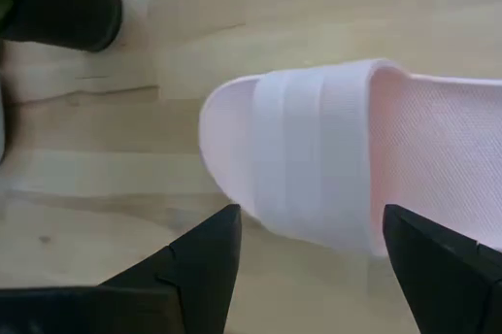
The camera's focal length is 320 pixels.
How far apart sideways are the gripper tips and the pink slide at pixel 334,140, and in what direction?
right: 1.1 centimetres

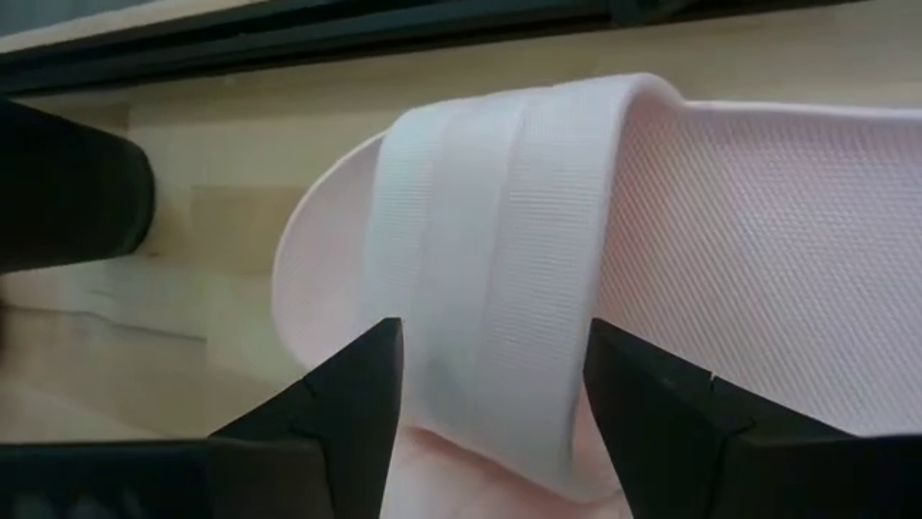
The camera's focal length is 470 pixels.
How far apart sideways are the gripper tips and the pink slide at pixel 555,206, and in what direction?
right: 1.2 centimetres

